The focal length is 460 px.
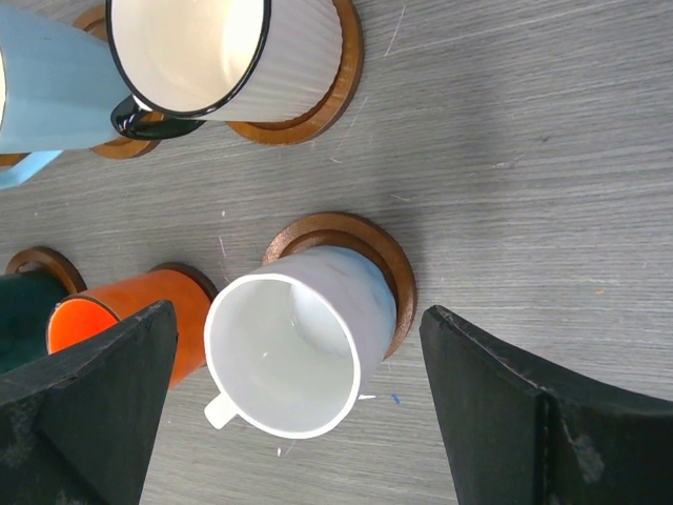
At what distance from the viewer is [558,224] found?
0.257 metres

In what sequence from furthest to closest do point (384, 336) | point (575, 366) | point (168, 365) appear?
1. point (575, 366)
2. point (384, 336)
3. point (168, 365)

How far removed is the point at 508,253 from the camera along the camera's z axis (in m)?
0.270

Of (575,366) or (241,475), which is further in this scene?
(241,475)

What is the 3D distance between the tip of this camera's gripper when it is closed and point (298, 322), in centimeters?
16.6

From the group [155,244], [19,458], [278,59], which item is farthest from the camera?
[155,244]

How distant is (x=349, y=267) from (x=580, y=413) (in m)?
0.188

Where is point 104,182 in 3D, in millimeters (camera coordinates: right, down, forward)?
(-193, -58, 366)

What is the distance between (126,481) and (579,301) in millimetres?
245

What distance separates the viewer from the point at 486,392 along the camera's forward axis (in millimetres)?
98

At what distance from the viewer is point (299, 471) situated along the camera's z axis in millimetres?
358

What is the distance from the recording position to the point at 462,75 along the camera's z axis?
0.847ft

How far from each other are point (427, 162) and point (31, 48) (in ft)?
0.744

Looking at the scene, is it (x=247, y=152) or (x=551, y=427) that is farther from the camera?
(x=247, y=152)

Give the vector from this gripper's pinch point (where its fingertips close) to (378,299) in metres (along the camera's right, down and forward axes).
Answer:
(0.035, 0.006, 0.102)

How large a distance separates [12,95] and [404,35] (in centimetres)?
21.5

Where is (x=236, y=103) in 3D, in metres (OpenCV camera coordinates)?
(-0.045, -0.067, 0.202)

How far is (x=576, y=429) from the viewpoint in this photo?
0.221 ft

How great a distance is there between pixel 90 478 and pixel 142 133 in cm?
19.6

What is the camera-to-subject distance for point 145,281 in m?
0.310

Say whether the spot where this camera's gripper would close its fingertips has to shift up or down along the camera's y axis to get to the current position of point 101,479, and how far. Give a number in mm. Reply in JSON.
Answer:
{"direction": "down", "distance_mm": 28}

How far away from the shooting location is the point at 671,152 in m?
0.233

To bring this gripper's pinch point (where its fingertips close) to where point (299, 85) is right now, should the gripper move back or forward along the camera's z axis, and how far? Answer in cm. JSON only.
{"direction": "forward", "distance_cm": 8.7}

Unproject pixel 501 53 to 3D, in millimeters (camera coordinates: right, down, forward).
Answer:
(88, -107, 249)

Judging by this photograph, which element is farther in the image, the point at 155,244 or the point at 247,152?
the point at 155,244

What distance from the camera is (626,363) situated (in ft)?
0.854

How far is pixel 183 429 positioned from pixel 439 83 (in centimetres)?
34.7
